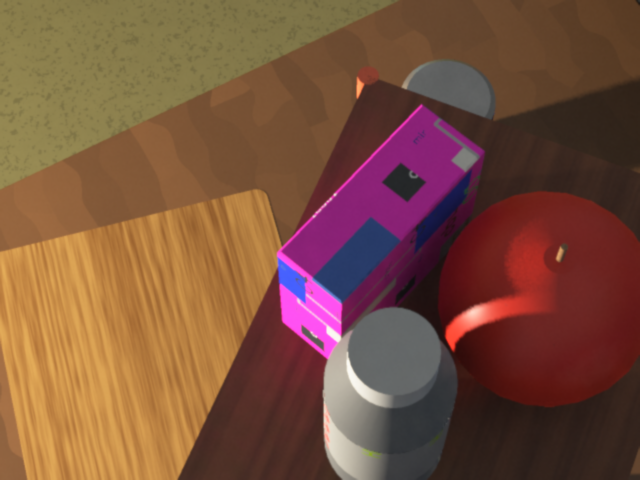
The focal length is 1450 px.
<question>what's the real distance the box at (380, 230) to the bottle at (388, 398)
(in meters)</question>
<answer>0.074 m.</answer>
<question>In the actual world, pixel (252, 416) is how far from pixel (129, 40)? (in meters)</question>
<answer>1.668 m.</answer>
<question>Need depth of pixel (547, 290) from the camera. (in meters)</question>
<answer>0.502 m.</answer>
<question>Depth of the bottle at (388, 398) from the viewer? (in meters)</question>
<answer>0.464 m.</answer>
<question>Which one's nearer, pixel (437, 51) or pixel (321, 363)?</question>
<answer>Pixel (321, 363).</answer>
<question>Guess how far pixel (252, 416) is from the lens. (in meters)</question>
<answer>0.558 m.</answer>
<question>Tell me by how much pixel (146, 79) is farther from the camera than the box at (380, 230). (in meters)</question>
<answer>1.622 m.</answer>
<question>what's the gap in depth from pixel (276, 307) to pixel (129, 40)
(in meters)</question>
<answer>1.588 m.</answer>
